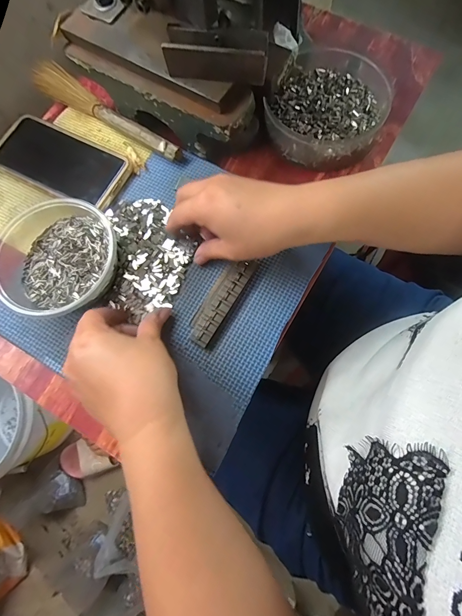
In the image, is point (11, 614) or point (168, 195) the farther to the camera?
point (11, 614)

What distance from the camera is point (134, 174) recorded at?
1.211 feet

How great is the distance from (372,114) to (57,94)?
38.3cm

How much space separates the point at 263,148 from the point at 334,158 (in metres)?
0.085

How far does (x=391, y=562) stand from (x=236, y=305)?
21.9 cm

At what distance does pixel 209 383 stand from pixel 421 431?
18.0 centimetres

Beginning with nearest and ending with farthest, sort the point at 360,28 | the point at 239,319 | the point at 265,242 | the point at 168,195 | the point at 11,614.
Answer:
1. the point at 265,242
2. the point at 239,319
3. the point at 168,195
4. the point at 360,28
5. the point at 11,614

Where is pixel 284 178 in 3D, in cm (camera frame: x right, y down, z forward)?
(6.3, -15.1, 36.3)

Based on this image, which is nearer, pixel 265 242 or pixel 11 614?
pixel 265 242

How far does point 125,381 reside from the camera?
23.3 cm

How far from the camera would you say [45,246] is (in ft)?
1.086

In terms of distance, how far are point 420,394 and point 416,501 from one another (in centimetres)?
6.2

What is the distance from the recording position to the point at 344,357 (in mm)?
385

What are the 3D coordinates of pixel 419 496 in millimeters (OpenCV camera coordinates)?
(97, 96, 160)

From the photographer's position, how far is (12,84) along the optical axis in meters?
0.499

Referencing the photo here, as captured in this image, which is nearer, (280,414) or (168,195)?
(168,195)

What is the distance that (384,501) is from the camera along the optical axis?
0.173 metres

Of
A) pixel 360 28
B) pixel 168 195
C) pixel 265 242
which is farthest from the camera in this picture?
pixel 360 28

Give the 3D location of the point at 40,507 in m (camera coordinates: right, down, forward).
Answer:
(-0.485, 0.507, 0.861)

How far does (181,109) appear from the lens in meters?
0.310

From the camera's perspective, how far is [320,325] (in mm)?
477

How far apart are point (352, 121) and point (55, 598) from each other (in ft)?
3.457

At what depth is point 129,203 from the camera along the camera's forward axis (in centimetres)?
35.9
